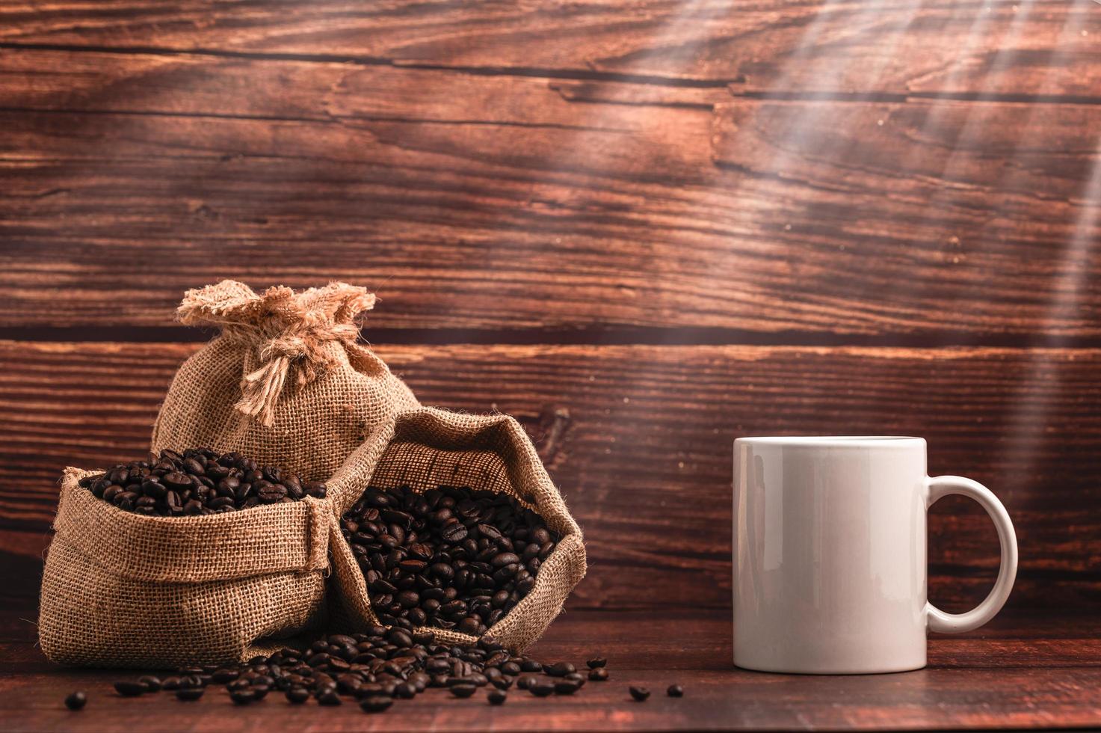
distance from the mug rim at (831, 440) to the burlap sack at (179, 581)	0.281 m
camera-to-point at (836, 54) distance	0.893 m
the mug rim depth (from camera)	0.702 m
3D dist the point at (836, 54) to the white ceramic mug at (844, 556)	0.326 m
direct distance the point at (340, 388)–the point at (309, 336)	0.028 m
